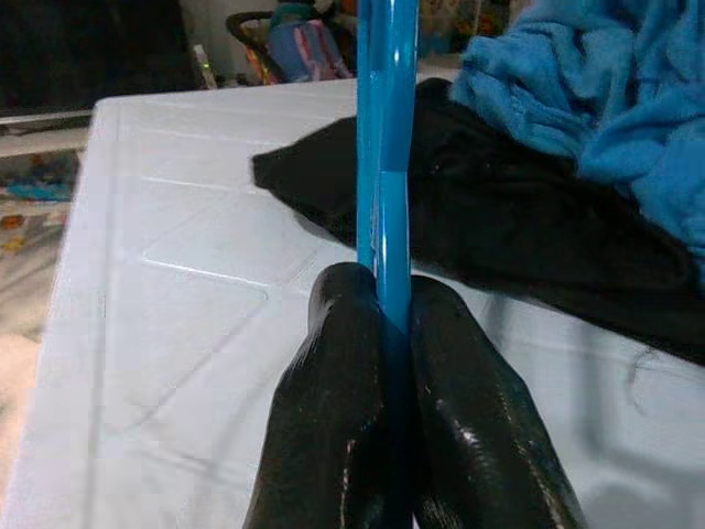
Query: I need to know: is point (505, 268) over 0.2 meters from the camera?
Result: yes
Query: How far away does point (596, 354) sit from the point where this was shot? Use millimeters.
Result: 227 millimeters
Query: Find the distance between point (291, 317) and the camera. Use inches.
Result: 9.8 inches
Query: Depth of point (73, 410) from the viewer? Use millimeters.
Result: 196 millimeters
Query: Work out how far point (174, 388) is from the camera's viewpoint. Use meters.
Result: 0.207 meters
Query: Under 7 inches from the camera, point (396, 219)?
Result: yes
